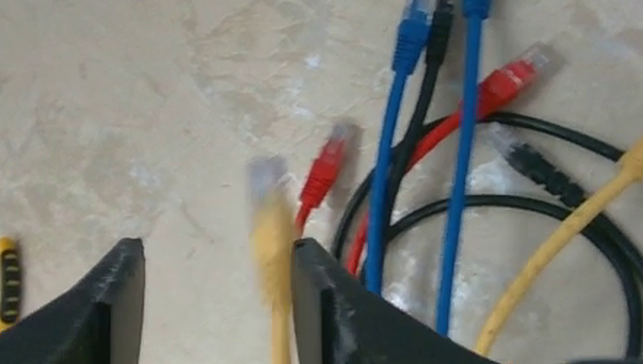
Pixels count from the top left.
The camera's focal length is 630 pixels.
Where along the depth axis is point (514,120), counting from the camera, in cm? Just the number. 28.6
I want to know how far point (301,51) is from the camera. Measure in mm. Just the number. 341
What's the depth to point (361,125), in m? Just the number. 0.322
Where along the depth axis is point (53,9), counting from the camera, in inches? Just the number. 17.2
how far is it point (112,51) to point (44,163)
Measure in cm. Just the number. 9.4
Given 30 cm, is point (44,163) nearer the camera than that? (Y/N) N
